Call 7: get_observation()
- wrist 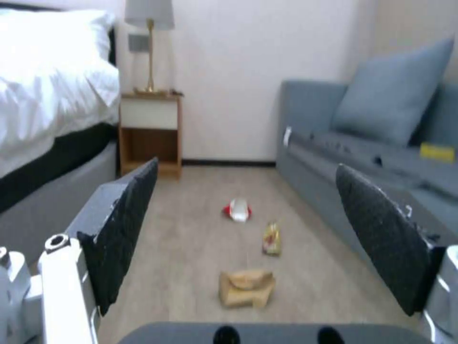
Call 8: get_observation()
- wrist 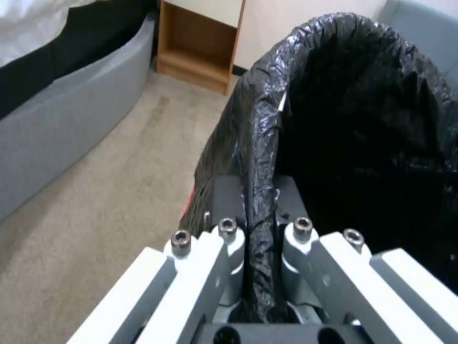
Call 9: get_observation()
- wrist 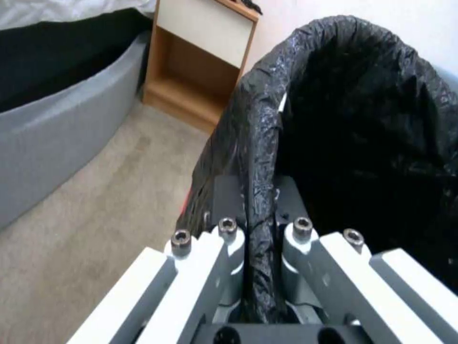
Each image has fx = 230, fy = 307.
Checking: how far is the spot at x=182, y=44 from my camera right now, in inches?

approx. 48.1 in

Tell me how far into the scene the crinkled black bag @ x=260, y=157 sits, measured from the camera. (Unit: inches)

approx. 4.0 in

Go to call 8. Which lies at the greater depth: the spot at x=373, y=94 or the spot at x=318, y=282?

the spot at x=373, y=94

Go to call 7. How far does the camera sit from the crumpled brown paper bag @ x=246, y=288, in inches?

approx. 29.1 in

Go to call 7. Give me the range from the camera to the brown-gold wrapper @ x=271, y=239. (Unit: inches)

approx. 40.9 in

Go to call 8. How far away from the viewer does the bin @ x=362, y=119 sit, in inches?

approx. 8.0 in

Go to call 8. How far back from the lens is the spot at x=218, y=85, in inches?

approx. 50.4 in

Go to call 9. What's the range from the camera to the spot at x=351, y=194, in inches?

approx. 9.5 in

